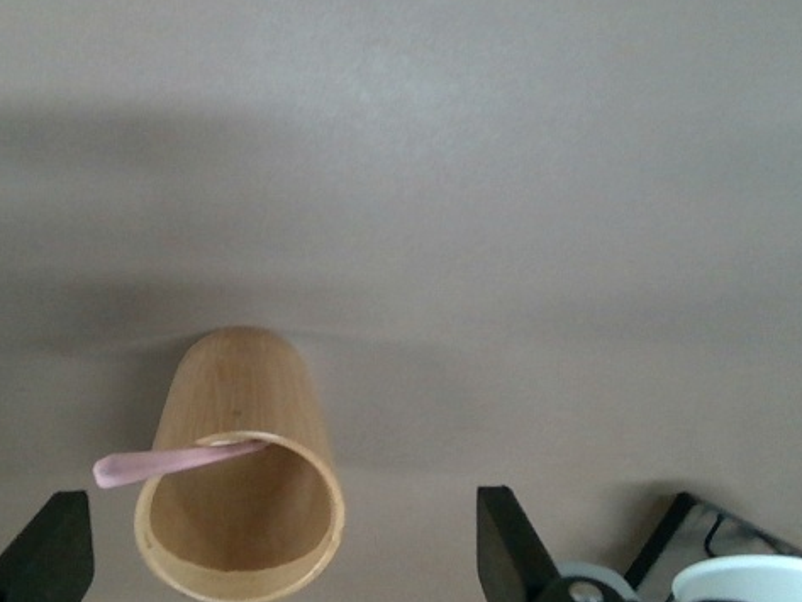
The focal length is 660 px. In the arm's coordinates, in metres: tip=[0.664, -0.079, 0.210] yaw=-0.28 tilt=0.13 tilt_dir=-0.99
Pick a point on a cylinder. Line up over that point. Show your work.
Cylinder: pixel (238, 411)
Going straight down, the gripper lands at: (268, 292)
Error right in the picture ≈ -0.015 m
Error up in the picture ≈ -0.023 m
Picture right, in the arm's axes = (cos(yaw), sin(yaw)) = (cos(-0.28), sin(-0.28)) = (0.961, -0.276)
Picture up, in the arm's axes = (-sin(yaw), cos(yaw)) = (0.276, 0.961)
Move = error right × picture right + error up × picture up = -0.015 × (0.961, -0.276) + (-0.023) × (0.276, 0.961) = (-0.021, -0.018) m
Target = tip + move = (0.664, -0.079) + (-0.021, -0.018) = (0.643, -0.097) m
Distance to move = √((-0.021)² + (-0.018)²) = 0.028 m
Lined up before moving (within 0.02 m)? 0.028 ≥ 0.02, so no
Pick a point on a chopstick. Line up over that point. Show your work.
Chopstick: pixel (165, 465)
Going straight down, the gripper lands at: (268, 292)
Error right in the picture ≈ -0.036 m
Error up in the picture ≈ -0.015 m
Picture right, in the arm's axes = (cos(yaw), sin(yaw)) = (cos(-0.28), sin(-0.28)) = (0.961, -0.276)
Picture up, in the arm's axes = (-sin(yaw), cos(yaw)) = (0.276, 0.961)
Move = error right × picture right + error up × picture up = -0.036 × (0.961, -0.276) + (-0.015) × (0.276, 0.961) = (-0.039, -0.004) m
Target = tip + move = (0.664, -0.079) + (-0.039, -0.004) = (0.625, -0.083) m
Distance to move = √((-0.039)² + (-0.004)²) = 0.039 m
Lined up before moving (within 0.02 m)? 0.039 ≥ 0.02, so no
